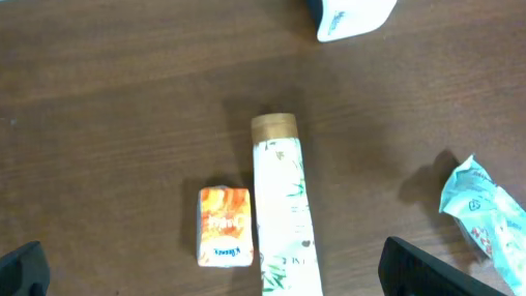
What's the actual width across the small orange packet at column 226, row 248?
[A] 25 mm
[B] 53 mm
B

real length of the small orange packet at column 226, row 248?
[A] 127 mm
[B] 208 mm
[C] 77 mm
C

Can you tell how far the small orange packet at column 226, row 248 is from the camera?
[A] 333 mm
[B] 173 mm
A

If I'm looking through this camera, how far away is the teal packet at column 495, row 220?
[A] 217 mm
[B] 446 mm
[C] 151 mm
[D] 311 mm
D

